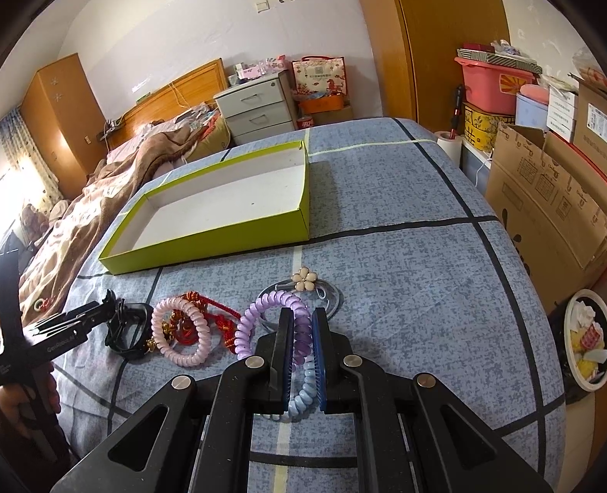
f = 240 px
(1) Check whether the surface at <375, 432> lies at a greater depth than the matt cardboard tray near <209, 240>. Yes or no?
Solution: No
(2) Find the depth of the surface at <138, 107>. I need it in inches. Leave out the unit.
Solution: 56.3
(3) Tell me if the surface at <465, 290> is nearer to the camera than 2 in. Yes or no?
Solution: No
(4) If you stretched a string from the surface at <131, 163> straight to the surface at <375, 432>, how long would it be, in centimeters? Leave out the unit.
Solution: 159.7
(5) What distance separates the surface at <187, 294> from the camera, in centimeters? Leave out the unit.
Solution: 15.6
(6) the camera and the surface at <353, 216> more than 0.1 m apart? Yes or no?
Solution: Yes
